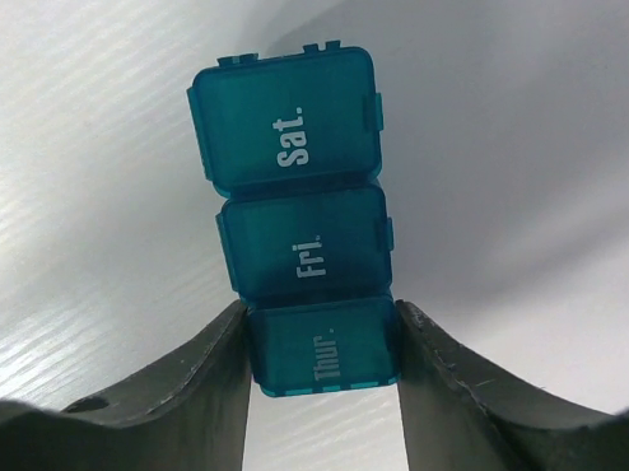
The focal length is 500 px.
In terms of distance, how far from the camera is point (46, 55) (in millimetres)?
125

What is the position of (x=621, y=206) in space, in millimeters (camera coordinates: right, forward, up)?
(84, 134, 8)

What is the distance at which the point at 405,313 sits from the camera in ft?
0.422

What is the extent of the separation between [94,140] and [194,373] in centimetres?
7.5

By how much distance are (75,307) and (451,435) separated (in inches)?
4.80

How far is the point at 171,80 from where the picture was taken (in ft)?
0.415

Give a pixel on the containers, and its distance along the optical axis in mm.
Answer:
(297,220), 117 mm

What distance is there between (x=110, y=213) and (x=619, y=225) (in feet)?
0.467

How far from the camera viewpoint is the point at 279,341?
0.424 ft

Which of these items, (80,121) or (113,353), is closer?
(80,121)

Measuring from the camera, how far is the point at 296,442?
171mm

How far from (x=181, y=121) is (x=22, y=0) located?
4.5cm

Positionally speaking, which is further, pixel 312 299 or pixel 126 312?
pixel 126 312

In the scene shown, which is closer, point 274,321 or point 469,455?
point 469,455

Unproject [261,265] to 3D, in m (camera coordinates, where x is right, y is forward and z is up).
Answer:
(-0.013, 0.122, -0.007)

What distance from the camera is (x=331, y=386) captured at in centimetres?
13.4

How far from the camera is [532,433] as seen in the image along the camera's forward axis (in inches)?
1.81

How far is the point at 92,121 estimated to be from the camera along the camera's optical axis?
0.131m
